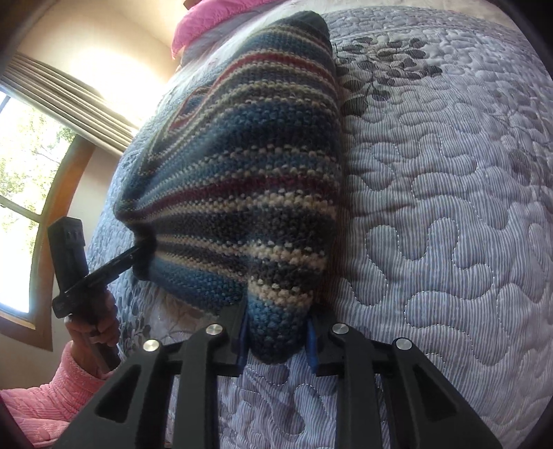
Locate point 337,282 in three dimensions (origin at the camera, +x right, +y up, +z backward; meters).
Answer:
(0.032, -0.024, -0.107)

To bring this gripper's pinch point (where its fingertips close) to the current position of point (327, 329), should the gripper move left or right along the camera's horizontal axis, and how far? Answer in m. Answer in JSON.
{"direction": "right", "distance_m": 0.019}

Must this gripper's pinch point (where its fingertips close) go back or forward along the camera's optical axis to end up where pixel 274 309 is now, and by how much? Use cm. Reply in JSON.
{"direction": "back", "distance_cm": 4.5}

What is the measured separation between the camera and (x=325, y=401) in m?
0.08

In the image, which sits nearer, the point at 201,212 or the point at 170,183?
the point at 201,212

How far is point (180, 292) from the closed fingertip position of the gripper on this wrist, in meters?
0.07

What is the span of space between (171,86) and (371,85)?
790 mm

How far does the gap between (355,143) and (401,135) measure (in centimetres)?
3.4

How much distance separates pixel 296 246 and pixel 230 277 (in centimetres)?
4.6

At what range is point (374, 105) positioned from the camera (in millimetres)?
133

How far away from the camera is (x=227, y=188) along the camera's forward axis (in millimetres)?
108

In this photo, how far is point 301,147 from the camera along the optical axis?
9.4 centimetres

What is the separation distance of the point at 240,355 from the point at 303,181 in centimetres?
7.6

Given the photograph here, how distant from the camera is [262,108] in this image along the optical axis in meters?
0.10

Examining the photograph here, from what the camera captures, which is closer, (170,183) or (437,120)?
(437,120)

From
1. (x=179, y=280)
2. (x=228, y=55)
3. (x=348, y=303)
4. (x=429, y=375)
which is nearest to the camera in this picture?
(x=429, y=375)

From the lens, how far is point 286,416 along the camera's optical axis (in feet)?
0.30

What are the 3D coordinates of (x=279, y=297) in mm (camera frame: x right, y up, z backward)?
(1, -25, -85)

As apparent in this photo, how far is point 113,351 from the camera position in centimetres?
19.3

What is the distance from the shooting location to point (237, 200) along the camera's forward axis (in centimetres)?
10.5

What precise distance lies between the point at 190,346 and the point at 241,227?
0.203 feet

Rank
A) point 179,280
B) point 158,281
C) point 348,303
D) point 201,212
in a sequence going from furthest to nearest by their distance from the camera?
point 158,281
point 179,280
point 201,212
point 348,303

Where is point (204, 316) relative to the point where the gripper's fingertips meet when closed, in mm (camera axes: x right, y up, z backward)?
(-61, -30, -32)

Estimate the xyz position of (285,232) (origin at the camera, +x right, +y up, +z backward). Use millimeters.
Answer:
(4, 1, -88)

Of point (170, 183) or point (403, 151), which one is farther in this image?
point (170, 183)

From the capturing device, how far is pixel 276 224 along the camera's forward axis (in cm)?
9.0

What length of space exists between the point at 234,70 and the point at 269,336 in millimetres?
166
